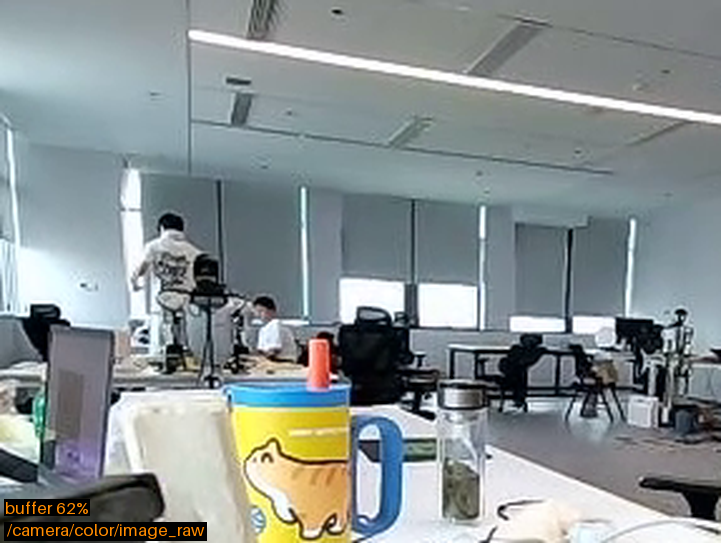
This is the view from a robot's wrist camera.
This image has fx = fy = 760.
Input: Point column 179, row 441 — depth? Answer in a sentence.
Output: The distance from the camera to point column 179, row 441 comes out to 15.1 cm.
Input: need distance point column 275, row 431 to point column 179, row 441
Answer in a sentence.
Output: The 3D distance between point column 275, row 431 and point column 179, row 441 comes to 39.0 cm.
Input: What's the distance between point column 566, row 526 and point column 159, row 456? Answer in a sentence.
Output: The straight-line distance between point column 566, row 526 and point column 159, row 456 is 78.2 cm.
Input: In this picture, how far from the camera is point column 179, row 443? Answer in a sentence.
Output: Relative to the camera, point column 179, row 443 sits at a depth of 15.1 cm.
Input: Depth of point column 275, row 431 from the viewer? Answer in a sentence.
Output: The range from the camera to point column 275, row 431 is 53.3 cm.
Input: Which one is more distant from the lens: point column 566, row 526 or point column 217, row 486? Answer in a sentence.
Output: Of point column 566, row 526 and point column 217, row 486, the more distant from the viewpoint is point column 566, row 526.
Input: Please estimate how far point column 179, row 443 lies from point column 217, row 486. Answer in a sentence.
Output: Between point column 179, row 443 and point column 217, row 486, the distance is 1.1 cm.
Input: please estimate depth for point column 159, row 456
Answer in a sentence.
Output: The camera depth at point column 159, row 456 is 15.0 cm.
